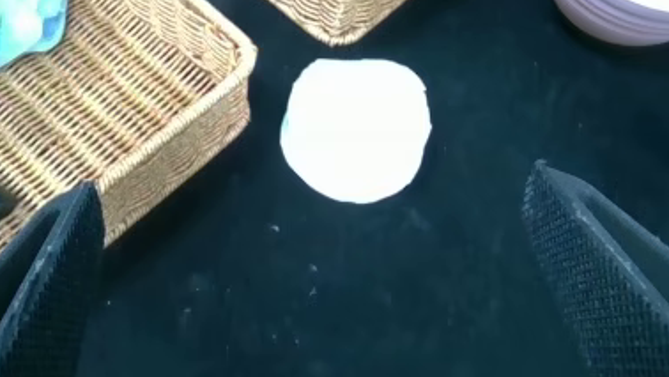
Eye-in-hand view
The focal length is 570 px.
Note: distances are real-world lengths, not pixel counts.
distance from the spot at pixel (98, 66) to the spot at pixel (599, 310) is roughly 37.8 centimetres
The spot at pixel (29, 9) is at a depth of 33.0 centimetres.
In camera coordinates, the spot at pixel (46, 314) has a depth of 8.7 centimetres.
